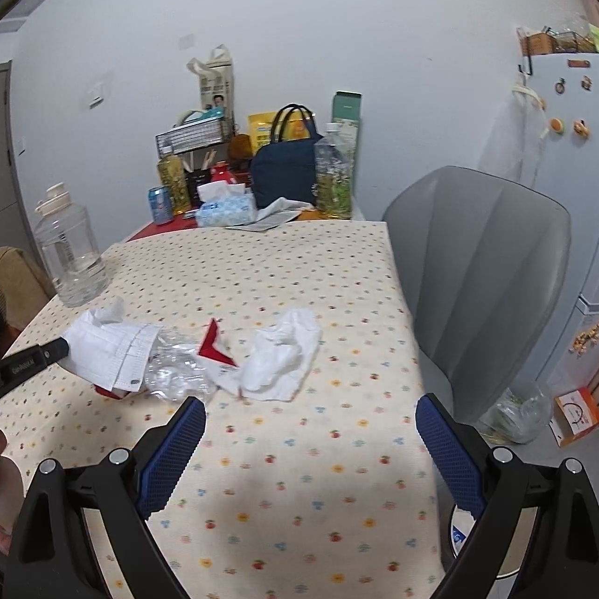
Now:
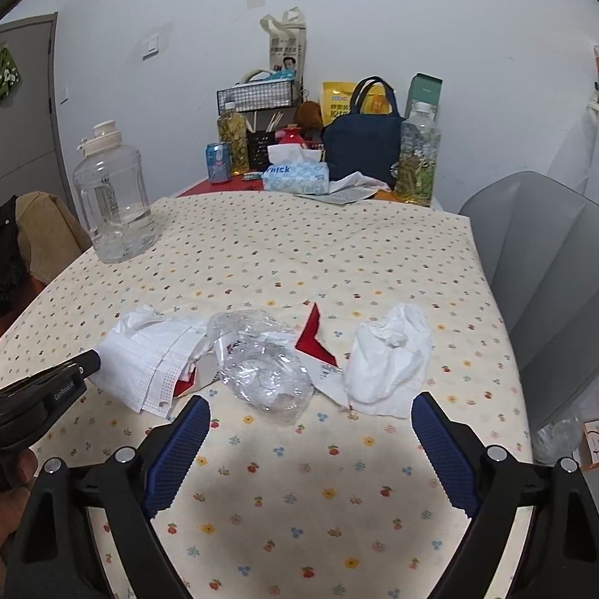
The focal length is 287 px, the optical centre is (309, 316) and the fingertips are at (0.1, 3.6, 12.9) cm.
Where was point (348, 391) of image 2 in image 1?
[239, 383]
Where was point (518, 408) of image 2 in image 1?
[408, 385]
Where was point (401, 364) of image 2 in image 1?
[281, 357]
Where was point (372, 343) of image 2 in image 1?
[264, 344]
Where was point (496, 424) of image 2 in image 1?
[381, 400]
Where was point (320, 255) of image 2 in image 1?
[237, 279]
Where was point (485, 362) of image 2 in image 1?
[376, 348]
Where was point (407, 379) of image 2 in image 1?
[285, 369]
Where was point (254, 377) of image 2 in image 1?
[168, 379]
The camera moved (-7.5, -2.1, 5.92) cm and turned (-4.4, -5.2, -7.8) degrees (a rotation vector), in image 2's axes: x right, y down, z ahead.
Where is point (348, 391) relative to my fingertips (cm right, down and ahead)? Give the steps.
In image 1: (239, 383)
Lens distortion: small
With the camera's turn undone = (239, 383) rotated by (4.4, 5.2, 7.8) degrees = (260, 351)
Shift in x = 260 - 348 = -88 px
Pixels from centre = 260 - 309 = -49 px
Depth = (focal length · move right - pixels from centre · move ahead) / shift = (287 · (-7.5) - (-49) · 5.92) / (-88) = (-2152.5 - (-290.08)) / (-88) = -1862.42 / (-88) = 21.2 cm
Right of the camera = (x - centre x) · depth / focal length = (348 - 309) · 21.2 / 287 = 2.9 cm
Down from the camera = (y - centre y) · depth / focal length = (391 - 316) · 21.2 / 287 = 5.5 cm
From the fingertips = (right, down, depth) - fingertips = (2.9, 5.5, 21.2) - (0.1, 3.6, 12.9) = (2.8, 1.9, 8.3) cm
Between the fingers? no
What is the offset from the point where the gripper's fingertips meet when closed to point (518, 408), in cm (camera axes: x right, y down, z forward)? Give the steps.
In image 1: (408, 385)
Lens distortion: too large to triangulate
Estimated depth ≈ 19.6 cm
Right of the camera ≈ 18.7 cm
Down from the camera ≈ 8.2 cm
From the fingertips = (right, down, depth) - fingertips = (18.7, 8.2, 19.6) - (0.1, 3.6, 12.9) = (18.6, 4.6, 6.7) cm
Between the fingers? no
